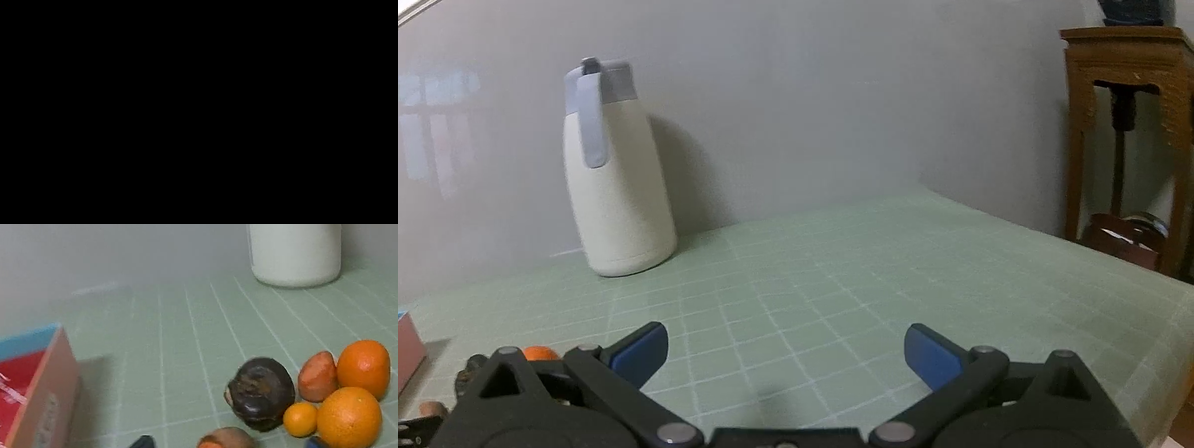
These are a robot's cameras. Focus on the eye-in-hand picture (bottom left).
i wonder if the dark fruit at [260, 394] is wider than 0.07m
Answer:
No
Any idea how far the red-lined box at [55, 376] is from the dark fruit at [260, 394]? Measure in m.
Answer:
0.154m
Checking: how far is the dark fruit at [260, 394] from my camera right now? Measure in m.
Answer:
0.210m
